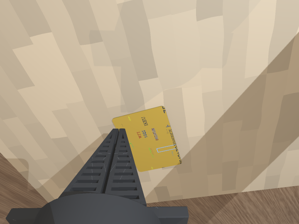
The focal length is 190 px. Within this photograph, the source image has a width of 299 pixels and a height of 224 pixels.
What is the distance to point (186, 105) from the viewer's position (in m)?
0.176

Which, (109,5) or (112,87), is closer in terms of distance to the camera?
(109,5)

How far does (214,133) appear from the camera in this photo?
19.5 cm

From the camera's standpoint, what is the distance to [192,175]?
23.6 cm

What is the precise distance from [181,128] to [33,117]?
148mm

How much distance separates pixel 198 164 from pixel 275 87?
0.115 m

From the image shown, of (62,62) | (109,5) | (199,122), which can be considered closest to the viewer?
(109,5)

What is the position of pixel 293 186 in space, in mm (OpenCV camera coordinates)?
(192, 98, 247)

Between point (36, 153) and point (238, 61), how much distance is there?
0.750ft

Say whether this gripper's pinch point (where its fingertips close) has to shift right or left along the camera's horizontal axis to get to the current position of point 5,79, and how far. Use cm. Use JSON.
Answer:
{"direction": "left", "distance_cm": 9.7}

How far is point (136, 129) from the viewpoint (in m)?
0.191

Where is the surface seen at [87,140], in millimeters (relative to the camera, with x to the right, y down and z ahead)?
(-67, 31, 202)

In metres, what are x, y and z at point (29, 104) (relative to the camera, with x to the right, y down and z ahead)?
(-0.113, -0.007, 0.176)

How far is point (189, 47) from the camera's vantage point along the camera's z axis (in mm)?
145

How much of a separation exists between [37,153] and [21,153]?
0.063ft

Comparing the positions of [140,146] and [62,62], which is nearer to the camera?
[62,62]

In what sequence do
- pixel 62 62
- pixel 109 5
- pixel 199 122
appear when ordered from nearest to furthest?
pixel 109 5 < pixel 62 62 < pixel 199 122

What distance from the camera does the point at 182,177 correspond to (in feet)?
0.780

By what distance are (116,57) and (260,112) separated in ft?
0.472

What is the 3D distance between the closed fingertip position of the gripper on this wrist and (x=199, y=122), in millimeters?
81

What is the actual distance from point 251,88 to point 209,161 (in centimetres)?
9.9

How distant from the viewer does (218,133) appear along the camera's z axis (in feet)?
0.641

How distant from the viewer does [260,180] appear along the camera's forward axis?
0.241 metres

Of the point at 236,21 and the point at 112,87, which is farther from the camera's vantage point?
the point at 112,87

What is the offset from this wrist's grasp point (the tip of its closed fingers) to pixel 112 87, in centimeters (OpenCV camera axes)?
(-0.6, -3.9, -0.5)

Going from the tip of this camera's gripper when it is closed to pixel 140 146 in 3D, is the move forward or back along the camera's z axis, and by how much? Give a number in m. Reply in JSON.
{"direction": "forward", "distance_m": 0.035}

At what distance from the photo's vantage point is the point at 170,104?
0.574 feet
